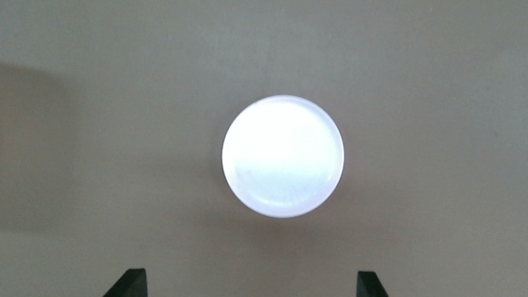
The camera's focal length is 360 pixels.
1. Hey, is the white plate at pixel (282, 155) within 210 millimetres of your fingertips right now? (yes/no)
no
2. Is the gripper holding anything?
No, nothing can be seen between the gripper tips.
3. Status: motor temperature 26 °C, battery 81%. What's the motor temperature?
The motor temperature is 26 °C.
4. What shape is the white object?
The white object is round.
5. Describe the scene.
A bright white disc, which looks like a plate or lid, sits near the middle of a plain grey-brown surface. Two dark gripper tips show at the bottom edge, and there is a soft shadow on the left.
